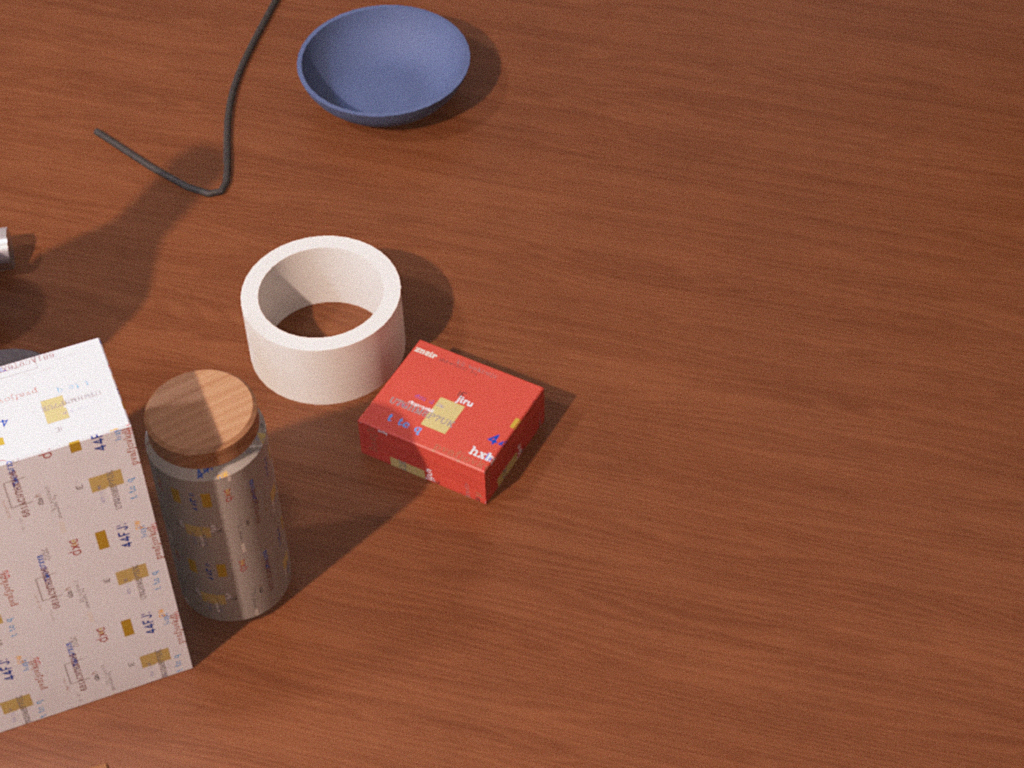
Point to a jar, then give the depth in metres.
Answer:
(218, 494), 1.042 metres

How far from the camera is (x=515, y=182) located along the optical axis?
1.360 m

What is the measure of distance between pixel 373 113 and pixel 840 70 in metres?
0.329

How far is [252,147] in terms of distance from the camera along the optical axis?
139.0 centimetres

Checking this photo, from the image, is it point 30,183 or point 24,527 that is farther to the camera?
point 30,183

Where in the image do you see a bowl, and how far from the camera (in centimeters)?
(383, 64), 143.8 centimeters

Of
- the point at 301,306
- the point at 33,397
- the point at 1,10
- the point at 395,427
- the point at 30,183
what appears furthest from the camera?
the point at 1,10

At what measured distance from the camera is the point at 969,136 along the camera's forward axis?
4.522 feet

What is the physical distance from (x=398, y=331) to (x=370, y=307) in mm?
52

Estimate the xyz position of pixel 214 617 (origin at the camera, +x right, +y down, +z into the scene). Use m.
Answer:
(-0.163, 0.128, 1.123)

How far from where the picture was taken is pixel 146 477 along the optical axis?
1.200 metres

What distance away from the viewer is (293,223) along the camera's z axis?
1.339 m

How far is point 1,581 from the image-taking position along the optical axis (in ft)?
3.286

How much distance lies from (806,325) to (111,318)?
1.423 ft

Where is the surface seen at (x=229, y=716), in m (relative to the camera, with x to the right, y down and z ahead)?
(-0.150, 0.177, 1.090)

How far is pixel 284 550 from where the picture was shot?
1119 mm

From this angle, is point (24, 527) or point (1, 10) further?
point (1, 10)

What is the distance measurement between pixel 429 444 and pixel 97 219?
31.9cm

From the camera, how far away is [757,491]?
3.877ft
